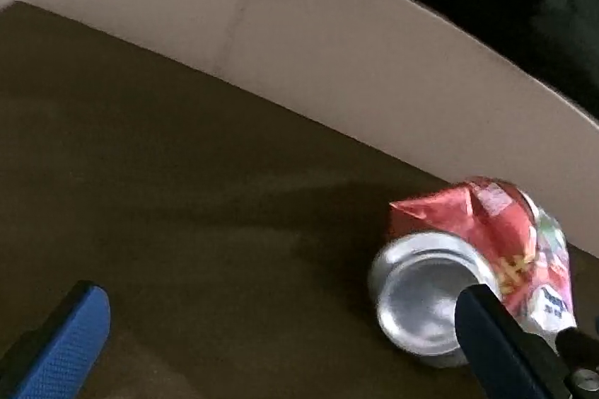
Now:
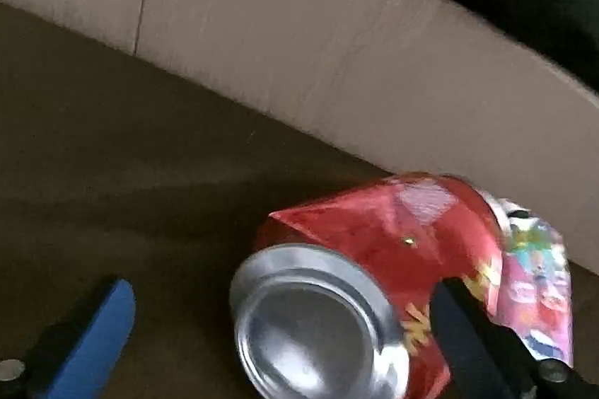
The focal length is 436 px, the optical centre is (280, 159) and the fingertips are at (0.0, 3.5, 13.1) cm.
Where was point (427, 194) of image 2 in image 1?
[493, 194]
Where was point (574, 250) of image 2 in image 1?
[569, 233]
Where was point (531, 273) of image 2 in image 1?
[544, 246]
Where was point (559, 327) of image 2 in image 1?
[563, 288]
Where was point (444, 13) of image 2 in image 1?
[481, 54]
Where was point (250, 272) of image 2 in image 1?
[394, 252]
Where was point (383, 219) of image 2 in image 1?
[467, 212]
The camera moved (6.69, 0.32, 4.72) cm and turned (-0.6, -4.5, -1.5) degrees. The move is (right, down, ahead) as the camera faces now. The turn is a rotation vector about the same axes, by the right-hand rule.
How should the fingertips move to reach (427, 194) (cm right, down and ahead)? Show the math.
Same point in image 1: (493, 194)
Lens distortion: too large to triangulate
Depth by eye ≈ 15.6 cm
Right of the camera ≈ 5.5 cm
Down from the camera ≈ 1.3 cm
Offset = (right, down, depth) - fingertips = (5.5, 1.3, 15.6) - (0.0, 3.5, 13.1) = (5.5, -2.2, 2.5) cm
Between the fingers? no
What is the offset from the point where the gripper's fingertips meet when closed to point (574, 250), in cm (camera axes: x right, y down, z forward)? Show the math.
Same point in image 1: (569, 233)
Lens distortion: too large to triangulate
Depth by eye ≈ 24.1 cm
Right of the camera ≈ 19.8 cm
Down from the camera ≈ 6.1 cm
Offset = (right, down, depth) - fingertips = (19.8, 6.1, 24.1) - (0.0, 3.5, 13.1) = (19.8, 2.6, 11.0) cm
Between the fingers? no
